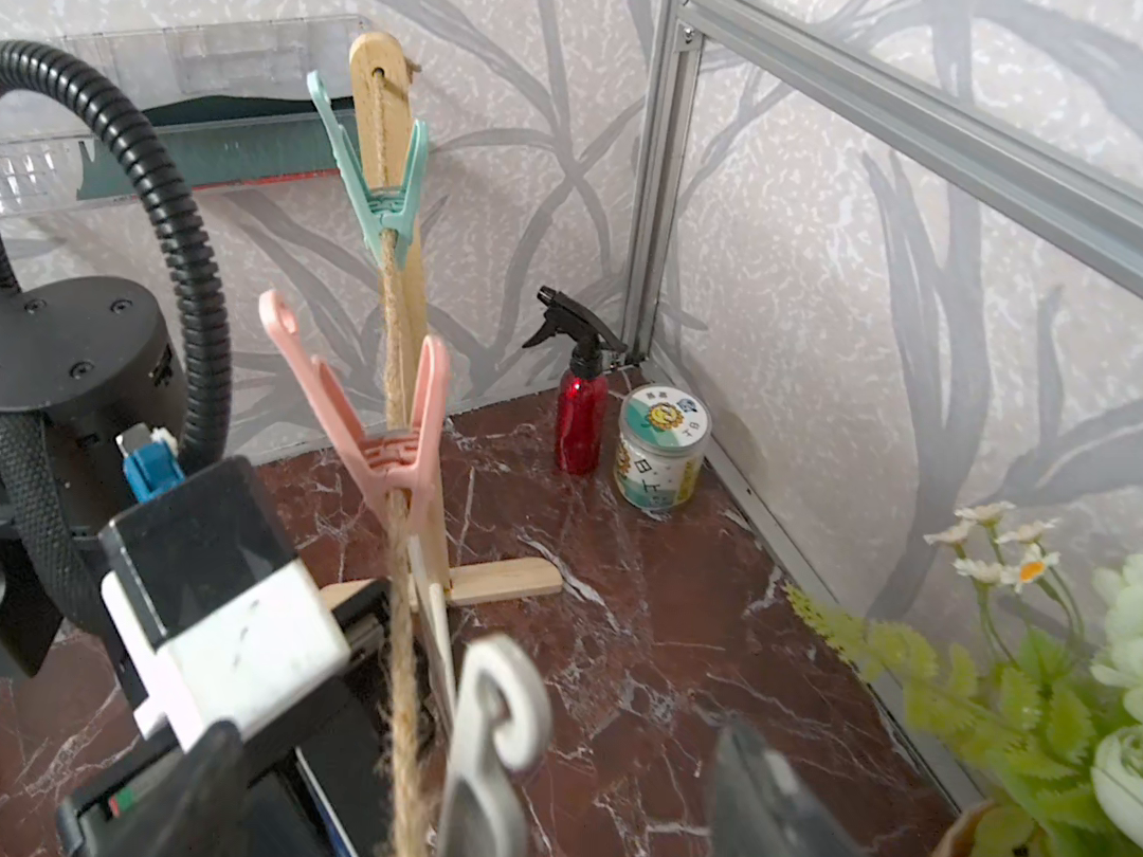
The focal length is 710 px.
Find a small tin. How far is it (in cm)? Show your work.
Pixel: (661, 419)
Endpoints: (619, 445), (703, 450)
Size in pixels = √((703 - 619)² + (450 - 445)²) = 84 px
Physical size ≈ 7.6 cm
Distance from the camera = focal length × physical size / size in pixels = 710 × 7.6 / 84 = 64.2 cm
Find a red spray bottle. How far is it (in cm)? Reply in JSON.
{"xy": [577, 432], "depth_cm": 70.7}
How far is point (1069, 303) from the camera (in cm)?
41.1
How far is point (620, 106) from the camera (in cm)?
72.0
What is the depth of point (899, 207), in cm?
50.8
